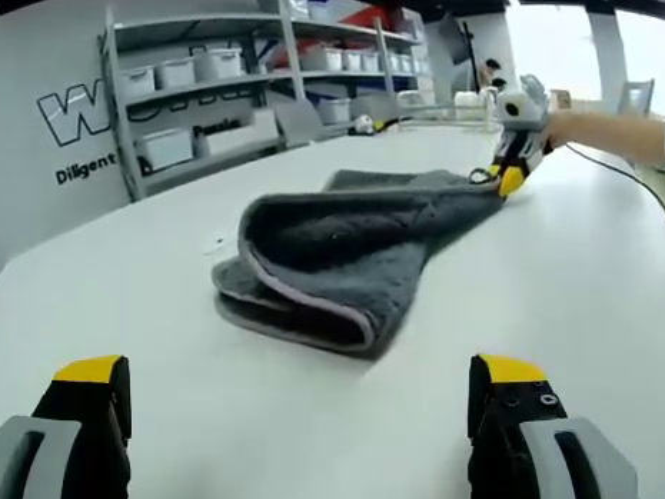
Depth of the spot at pixel (219, 243) from the viewer in centimeters? Digits only.
39.3
Range to the spot at pixel (116, 383) in centimeters? Digits only.
7.7
what's the gap in depth from the spot at pixel (203, 391) to the spot at pixel (205, 206)
In centimeters, please. Digits only.
42.0
Give the depth of the spot at pixel (252, 469) relative to the camera. In centimeters, please. Digits only.
12.1
